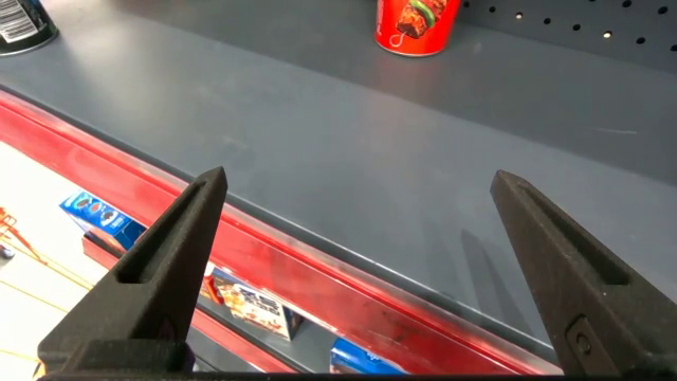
Query: what is distance between the leaning red can at (416, 23) and the spot at pixel (134, 57)
[mm]
Result: The real-world distance between the leaning red can at (416, 23) and the spot at pixel (134, 57) is approximately 224 mm.
Query: what is distance between the spot at pixel (391, 188) and the spot at pixel (371, 88)
[mm]
Result: The real-world distance between the spot at pixel (391, 188) and the spot at pixel (371, 88) is approximately 93 mm.
Query: what is distance between the spot at pixel (150, 76) and the spot at pixel (390, 340)
[mm]
Result: The real-world distance between the spot at pixel (150, 76) and the spot at pixel (390, 340) is approximately 240 mm.
Query: what is distance between the spot at pixel (601, 197) and the spot at pixel (310, 40)
[mm]
Result: The real-world distance between the spot at pixel (601, 197) and the spot at pixel (310, 40) is approximately 231 mm.
Query: Identify the one closer to the camera: the spot at pixel (601, 197) or the leaning red can at (416, 23).
Result: Of the spot at pixel (601, 197) and the leaning red can at (416, 23), the lower depth value goes to the spot at pixel (601, 197).
Query: Along the viewing direction, how far away is the spot at pixel (310, 40) in mm?
Result: The picture puts the spot at pixel (310, 40) at a depth of 288 mm.
Query: With the spot at pixel (391, 188) as zero, what's the depth of the spot at pixel (150, 76) in mm?
Result: Seen from the camera, the spot at pixel (150, 76) lies further off than the spot at pixel (391, 188) by about 62 mm.
